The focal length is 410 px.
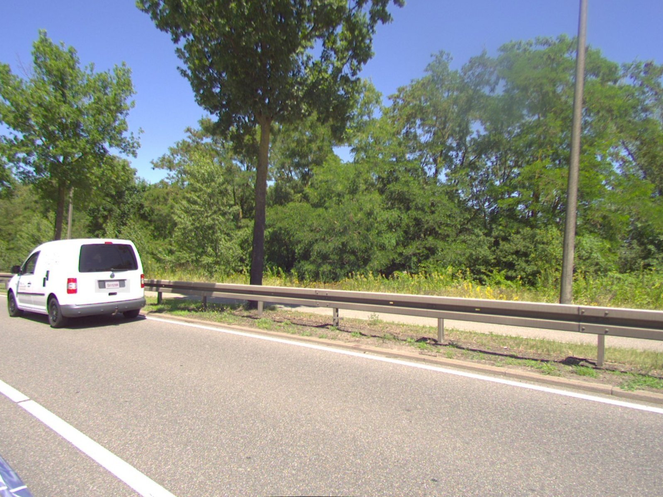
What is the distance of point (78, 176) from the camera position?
1616 centimetres

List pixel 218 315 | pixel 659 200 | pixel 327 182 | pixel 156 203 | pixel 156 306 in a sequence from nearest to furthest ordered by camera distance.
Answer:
1. pixel 156 306
2. pixel 218 315
3. pixel 659 200
4. pixel 327 182
5. pixel 156 203

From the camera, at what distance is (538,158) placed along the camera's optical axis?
19.1m

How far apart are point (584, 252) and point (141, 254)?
604 inches

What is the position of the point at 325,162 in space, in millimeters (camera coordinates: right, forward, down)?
(-352, 23094, -4680)

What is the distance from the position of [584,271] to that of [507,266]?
2720 millimetres

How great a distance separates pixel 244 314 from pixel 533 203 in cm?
1398

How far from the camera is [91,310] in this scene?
7185 mm

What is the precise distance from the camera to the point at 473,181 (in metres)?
24.8

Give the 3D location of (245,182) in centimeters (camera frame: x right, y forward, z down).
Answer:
(-587, 2782, -440)

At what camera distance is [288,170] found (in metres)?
28.5

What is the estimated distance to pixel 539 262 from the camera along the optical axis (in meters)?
14.5

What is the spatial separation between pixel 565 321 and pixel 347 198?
16.4 meters

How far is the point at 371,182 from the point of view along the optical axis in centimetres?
2244

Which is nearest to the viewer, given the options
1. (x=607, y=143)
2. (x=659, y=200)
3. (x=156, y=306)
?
(x=156, y=306)

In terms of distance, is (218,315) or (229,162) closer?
(218,315)

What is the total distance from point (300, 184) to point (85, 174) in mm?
13581

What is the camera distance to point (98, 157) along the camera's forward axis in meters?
16.6

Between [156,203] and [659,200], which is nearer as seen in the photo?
[659,200]

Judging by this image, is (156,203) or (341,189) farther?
(156,203)

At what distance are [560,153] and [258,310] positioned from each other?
18.8m

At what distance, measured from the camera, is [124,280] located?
7435mm

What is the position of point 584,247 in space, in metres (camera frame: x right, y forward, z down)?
(9.55, 16.12, -0.04)
